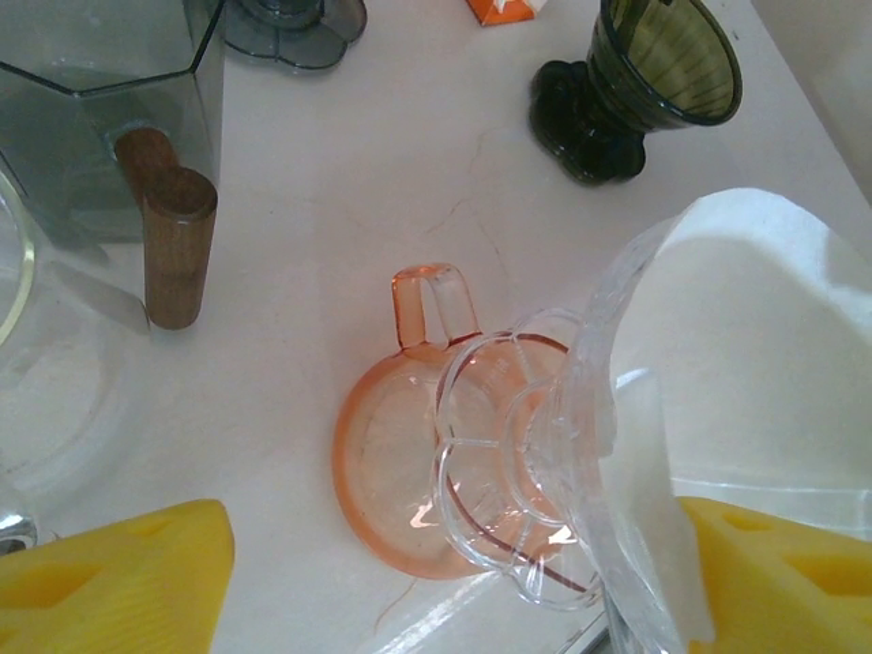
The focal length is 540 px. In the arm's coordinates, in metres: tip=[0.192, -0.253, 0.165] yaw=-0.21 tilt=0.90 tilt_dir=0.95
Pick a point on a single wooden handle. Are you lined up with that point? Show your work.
Single wooden handle: pixel (173, 245)
Spot straight below the gripper: (284, 525)
Error right in the picture ≈ -0.054 m
Error up in the picture ≈ 0.077 m
Picture right, in the arm's axes = (cos(yaw), sin(yaw)) = (cos(-0.21), sin(-0.21)) = (0.978, -0.208)
Picture up, in the arm's axes = (-sin(yaw), cos(yaw)) = (0.208, 0.978)
Move = error right * picture right + error up * picture up = -0.054 * (0.978, -0.208) + 0.077 * (0.208, 0.978) = (-0.037, 0.087) m
Goal = tip + move = (0.192, -0.253) + (-0.037, 0.087) = (0.155, -0.166) m
Distance to move = sqrt((-0.037)^2 + 0.087^2) = 0.095 m
Lined up (within 0.02 m)? 0.095 >= 0.02, so no
